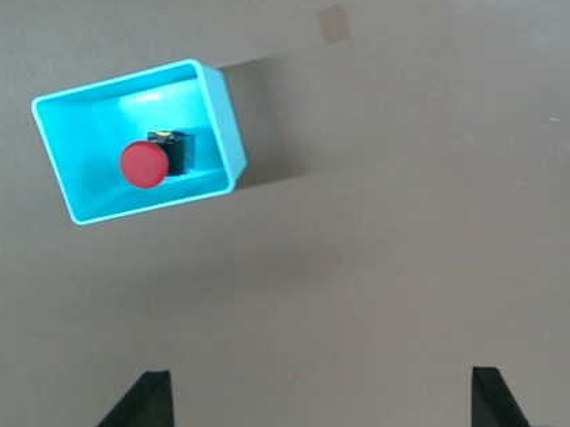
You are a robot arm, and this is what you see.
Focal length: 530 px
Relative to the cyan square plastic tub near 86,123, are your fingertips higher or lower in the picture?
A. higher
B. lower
B
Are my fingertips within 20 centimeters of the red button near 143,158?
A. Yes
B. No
B
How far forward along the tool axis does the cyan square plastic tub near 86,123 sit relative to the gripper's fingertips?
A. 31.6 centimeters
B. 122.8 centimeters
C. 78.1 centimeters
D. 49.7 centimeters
A
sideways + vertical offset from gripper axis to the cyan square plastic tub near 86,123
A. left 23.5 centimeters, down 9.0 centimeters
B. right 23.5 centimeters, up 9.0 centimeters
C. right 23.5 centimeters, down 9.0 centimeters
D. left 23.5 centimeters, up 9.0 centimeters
D
